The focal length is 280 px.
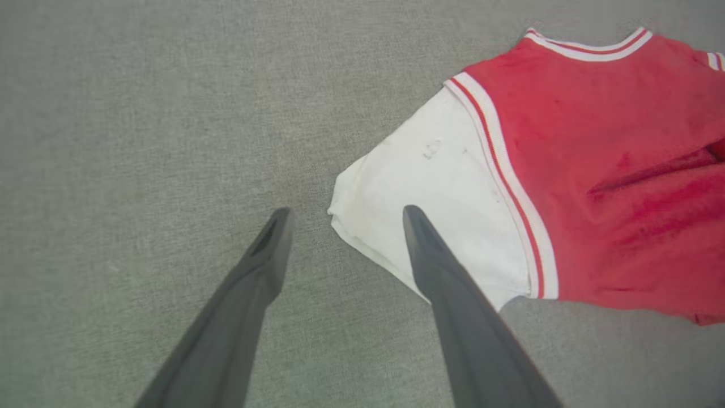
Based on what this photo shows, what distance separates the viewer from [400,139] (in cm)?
18.3

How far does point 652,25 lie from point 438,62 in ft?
0.847

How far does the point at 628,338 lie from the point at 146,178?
341 mm

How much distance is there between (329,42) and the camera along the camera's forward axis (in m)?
0.196

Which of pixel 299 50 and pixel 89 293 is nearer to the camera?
pixel 89 293

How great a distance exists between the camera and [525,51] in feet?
0.694

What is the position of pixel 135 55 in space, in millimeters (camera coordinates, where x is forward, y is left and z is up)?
(177, 149, 93)

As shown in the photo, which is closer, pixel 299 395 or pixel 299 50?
pixel 299 395

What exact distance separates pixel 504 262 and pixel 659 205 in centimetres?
13.1

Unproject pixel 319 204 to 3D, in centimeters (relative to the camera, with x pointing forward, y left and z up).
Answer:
(16.8, 2.5, -0.6)

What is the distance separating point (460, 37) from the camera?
215mm

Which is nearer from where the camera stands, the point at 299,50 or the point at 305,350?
the point at 305,350

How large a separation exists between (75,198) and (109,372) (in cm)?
9.8

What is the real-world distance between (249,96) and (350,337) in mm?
161

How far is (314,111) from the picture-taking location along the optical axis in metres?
0.181

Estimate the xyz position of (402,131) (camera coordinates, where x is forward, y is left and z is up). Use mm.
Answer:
(184, -28, 42)

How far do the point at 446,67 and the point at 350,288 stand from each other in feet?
0.559

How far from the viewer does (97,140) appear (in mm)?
161

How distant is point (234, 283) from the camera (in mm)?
71

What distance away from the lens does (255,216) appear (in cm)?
16.2

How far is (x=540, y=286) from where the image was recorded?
0.561 feet
